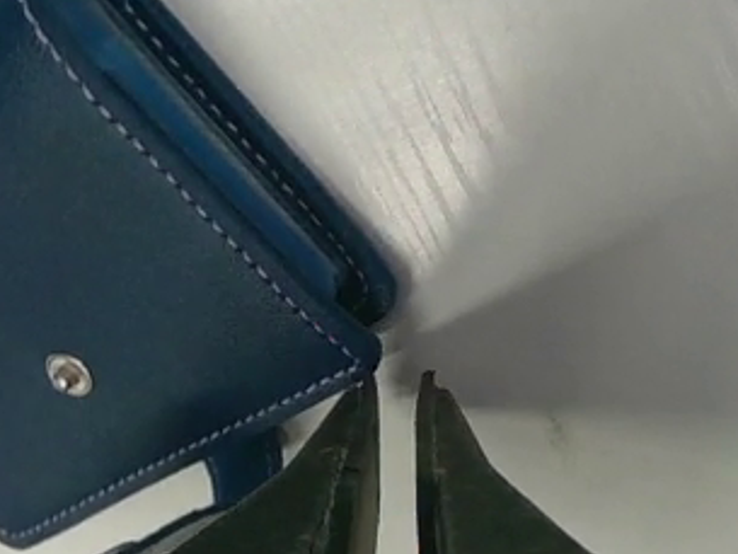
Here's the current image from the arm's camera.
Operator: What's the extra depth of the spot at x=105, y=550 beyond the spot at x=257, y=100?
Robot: 7.6 cm.
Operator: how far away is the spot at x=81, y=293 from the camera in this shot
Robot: 14.9 cm.
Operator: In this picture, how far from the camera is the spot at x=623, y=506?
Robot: 15.2 cm.
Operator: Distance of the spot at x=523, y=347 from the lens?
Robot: 14.3 cm.
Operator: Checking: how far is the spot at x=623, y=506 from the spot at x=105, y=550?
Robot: 12.0 cm.
